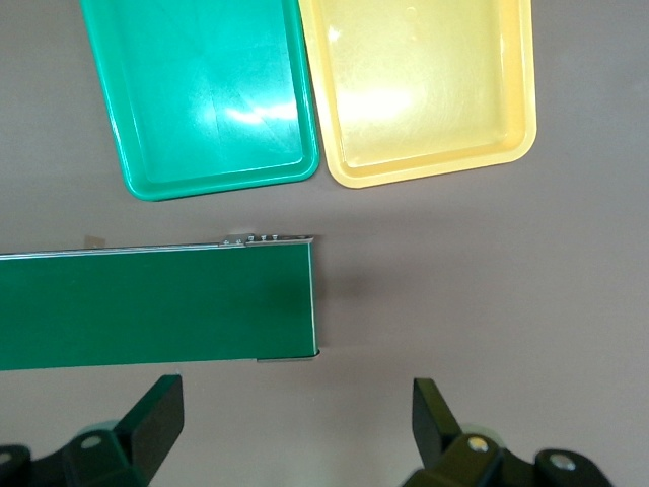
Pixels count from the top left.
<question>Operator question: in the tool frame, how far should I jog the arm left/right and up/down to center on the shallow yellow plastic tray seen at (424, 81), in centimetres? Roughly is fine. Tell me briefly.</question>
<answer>You'd move 14 centimetres to the right and 23 centimetres up.</answer>
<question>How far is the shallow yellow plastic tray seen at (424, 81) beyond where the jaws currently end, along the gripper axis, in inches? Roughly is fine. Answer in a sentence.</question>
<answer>Only counting the approach direction, the shallow yellow plastic tray seen at (424, 81) is forward of the fingertip plane by 14 inches.</answer>
